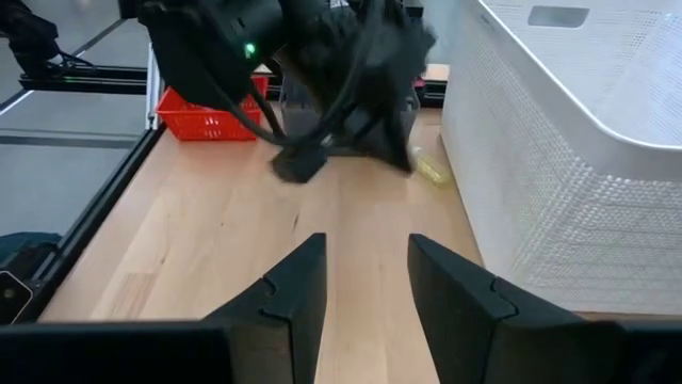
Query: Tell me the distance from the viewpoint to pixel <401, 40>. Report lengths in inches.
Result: Roughly 9.4 inches.
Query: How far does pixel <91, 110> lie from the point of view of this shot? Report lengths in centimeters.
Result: Its depth is about 213.2 centimeters.
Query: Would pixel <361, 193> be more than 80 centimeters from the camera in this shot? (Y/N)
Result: N
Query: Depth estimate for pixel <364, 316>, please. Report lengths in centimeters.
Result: I'd say 33.6 centimeters.
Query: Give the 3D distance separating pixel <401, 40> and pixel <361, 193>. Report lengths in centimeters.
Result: That's roughly 24.2 centimeters.
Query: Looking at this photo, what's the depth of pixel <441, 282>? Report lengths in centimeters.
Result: Pixel <441, 282> sits about 8.0 centimeters away.
